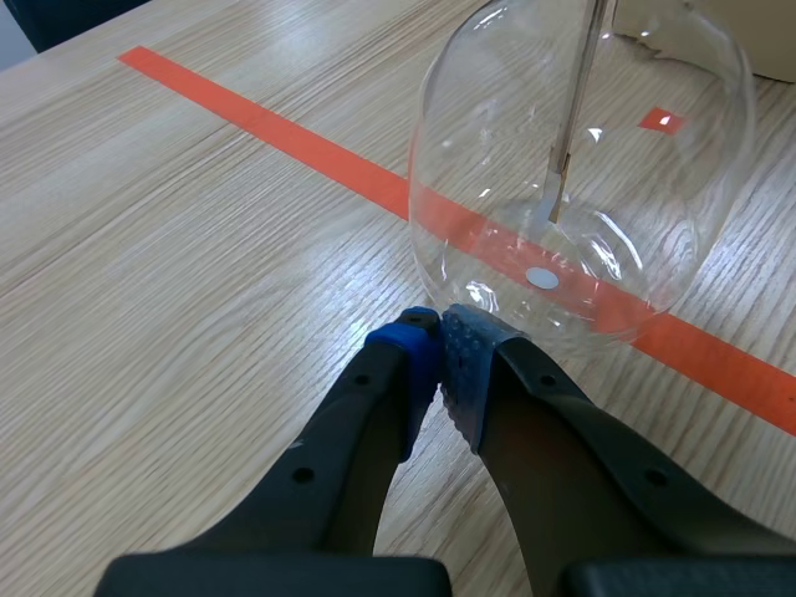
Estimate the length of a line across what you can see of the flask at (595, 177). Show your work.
Actual size ≈ 14.4 cm
Endpoints: (409, 177), (745, 177)
Size in the image = 745 - 409 = 336 px
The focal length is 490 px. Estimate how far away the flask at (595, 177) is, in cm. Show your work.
Depth = focal length · actual size / size in the image = 490 · 14.4 / 336 = 21.0 cm
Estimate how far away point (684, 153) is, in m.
0.217
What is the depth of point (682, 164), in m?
0.213
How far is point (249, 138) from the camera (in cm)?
25.9
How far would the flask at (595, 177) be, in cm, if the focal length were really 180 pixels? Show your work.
Depth = focal length · actual size / size in the image = 180 · 14.4 / 336 = 7.7 cm
